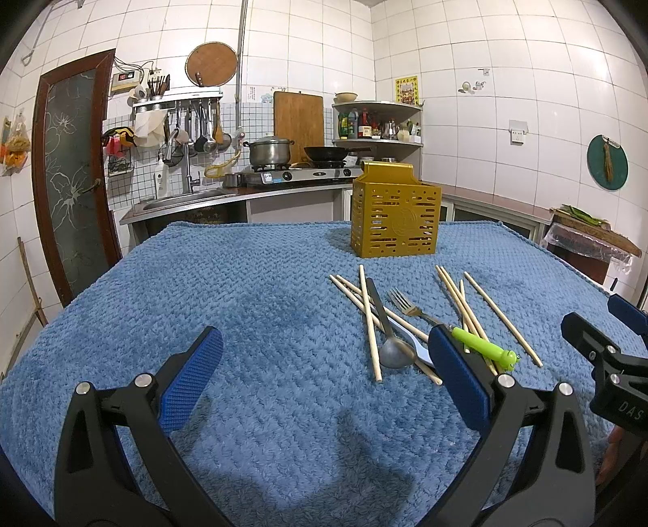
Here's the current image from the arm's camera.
Query: Depth estimate for pixel [493, 143], please.
a: 2295 mm
b: 778 mm
c: 1336 mm
Result: c
Query: what is distance of pixel [260, 362] to the camera
a: 327 mm
b: 211 mm
c: 508 mm
d: 789 mm
Result: b
Query: Between pixel [258, 250] and pixel [448, 366], what's closest to the camera?
a: pixel [258, 250]
b: pixel [448, 366]
Result: b
